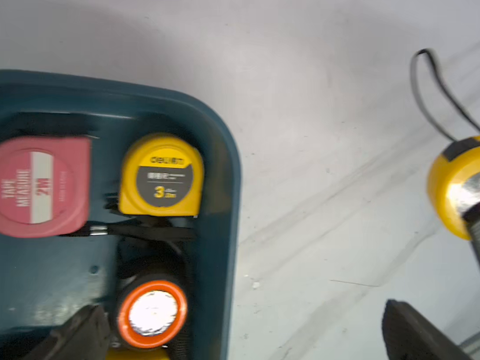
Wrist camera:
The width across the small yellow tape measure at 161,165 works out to 0.055 m.
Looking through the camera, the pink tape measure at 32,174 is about 0.171 m away.
